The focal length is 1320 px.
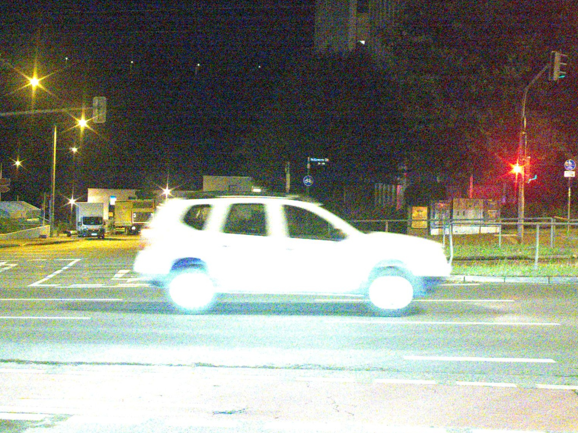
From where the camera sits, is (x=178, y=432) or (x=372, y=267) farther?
(x=372, y=267)

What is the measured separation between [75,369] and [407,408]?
137 inches

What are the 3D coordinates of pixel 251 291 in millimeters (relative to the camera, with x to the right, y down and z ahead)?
(-504, 1008, 17800)

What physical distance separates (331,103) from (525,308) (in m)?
39.4

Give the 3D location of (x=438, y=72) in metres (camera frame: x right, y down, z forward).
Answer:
(6.00, -5.77, 53.37)

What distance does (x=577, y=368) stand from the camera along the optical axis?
13101 millimetres

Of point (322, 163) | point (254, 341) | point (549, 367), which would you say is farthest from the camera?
point (322, 163)

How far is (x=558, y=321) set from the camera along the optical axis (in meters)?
17.5

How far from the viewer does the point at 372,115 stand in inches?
2287

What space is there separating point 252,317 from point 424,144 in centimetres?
3728

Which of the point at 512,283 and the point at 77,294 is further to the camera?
the point at 512,283

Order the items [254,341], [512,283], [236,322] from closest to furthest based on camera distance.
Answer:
[254,341], [236,322], [512,283]

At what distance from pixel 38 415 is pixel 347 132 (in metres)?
49.1

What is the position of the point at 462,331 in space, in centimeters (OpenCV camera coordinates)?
(211, 140, 1618)

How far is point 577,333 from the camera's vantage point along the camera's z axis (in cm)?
1611

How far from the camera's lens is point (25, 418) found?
937 centimetres

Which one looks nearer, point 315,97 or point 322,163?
point 322,163

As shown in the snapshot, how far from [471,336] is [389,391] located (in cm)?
473

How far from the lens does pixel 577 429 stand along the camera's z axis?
9383mm

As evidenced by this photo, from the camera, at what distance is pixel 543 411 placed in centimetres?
1035

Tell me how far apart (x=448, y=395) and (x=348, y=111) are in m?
47.4

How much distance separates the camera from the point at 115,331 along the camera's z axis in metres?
15.6

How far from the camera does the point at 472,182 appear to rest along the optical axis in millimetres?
63527
